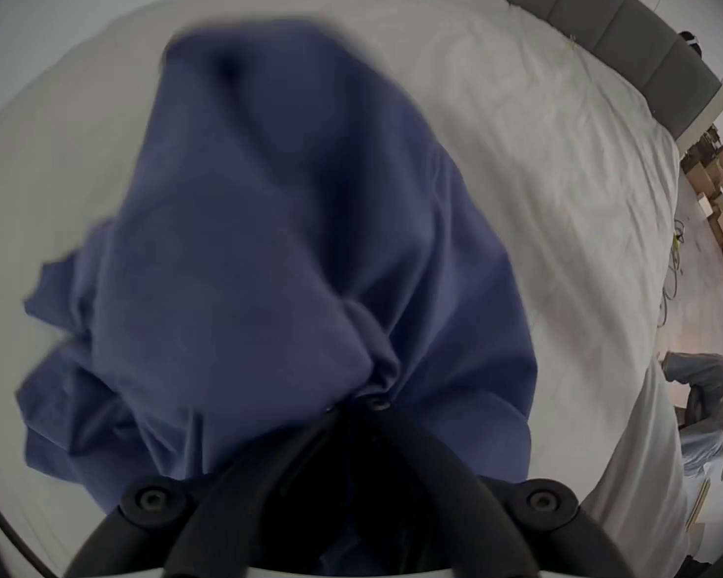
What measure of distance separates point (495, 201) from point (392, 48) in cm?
22.6

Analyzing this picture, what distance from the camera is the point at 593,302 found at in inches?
6.98

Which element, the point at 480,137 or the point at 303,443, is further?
the point at 480,137

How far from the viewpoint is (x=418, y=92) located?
213 mm

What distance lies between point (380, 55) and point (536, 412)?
0.348 meters

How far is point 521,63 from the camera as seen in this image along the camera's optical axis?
0.303 meters

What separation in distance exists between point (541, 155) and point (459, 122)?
0.096m

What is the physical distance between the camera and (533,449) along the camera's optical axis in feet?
0.444

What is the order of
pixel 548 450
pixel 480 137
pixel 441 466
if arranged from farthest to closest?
pixel 480 137 → pixel 548 450 → pixel 441 466

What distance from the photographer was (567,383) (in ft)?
0.499

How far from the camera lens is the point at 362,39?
236 mm

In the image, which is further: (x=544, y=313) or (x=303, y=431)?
(x=544, y=313)

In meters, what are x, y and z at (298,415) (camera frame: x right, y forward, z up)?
(-0.020, 0.083, -0.041)

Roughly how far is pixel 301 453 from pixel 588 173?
0.369 m

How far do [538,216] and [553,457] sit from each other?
0.180 m

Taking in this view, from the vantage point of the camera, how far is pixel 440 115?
208 mm

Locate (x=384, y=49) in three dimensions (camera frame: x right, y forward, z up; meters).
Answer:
(0.029, 0.234, 0.266)

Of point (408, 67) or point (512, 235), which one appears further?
point (408, 67)

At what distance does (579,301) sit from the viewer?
0.573 ft

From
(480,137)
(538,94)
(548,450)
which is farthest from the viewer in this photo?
(538,94)

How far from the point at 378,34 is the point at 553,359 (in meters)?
0.387

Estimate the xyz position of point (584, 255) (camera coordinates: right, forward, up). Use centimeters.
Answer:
(19.2, 19.0, 2.4)

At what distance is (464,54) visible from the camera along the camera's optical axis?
0.266m
